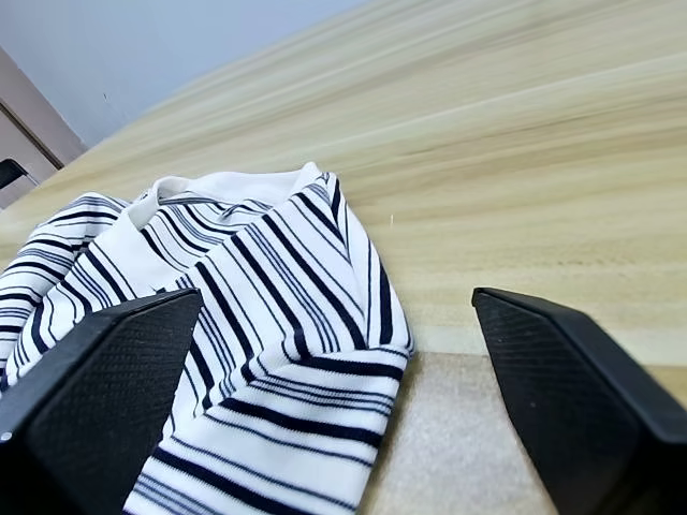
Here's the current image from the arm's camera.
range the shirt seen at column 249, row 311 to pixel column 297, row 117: 24.5 cm
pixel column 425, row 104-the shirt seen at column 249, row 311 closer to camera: The shirt seen at column 249, row 311
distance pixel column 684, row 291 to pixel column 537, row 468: 6.2 cm
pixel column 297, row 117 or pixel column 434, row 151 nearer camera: Pixel column 434, row 151
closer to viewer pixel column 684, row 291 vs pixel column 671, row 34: Pixel column 684, row 291
